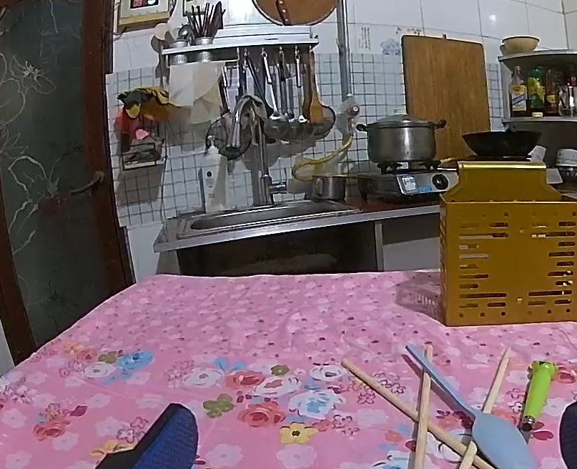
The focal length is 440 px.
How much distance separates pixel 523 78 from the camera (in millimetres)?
1819

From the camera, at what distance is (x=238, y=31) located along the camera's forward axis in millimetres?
1610

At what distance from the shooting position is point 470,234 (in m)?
0.405

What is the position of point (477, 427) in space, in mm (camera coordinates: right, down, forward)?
(115, 120, 236)

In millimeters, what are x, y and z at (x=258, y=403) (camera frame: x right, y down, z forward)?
(-27, 130, 328)

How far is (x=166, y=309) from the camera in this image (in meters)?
0.567

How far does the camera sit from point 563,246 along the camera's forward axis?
0.381 metres

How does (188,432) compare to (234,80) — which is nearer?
(188,432)

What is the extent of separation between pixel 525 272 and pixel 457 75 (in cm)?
169.6

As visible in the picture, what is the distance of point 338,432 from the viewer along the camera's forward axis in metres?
0.278

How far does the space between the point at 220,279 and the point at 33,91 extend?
4.696 ft

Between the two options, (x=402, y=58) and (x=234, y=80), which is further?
(x=402, y=58)

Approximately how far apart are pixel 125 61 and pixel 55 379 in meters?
1.491

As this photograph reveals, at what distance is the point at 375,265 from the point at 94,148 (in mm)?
1162

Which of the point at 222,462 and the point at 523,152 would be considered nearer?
the point at 222,462

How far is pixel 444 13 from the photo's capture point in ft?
5.858

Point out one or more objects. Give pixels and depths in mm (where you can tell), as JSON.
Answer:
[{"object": "green-handled fork", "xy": [535, 394], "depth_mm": 267}, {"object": "yellow slotted utensil holder", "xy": [513, 257], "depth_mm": 397}, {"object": "blue spoon", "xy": [484, 429], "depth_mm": 234}, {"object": "sink counter", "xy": [261, 219]}]

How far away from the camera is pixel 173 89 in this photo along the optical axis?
145.2 centimetres
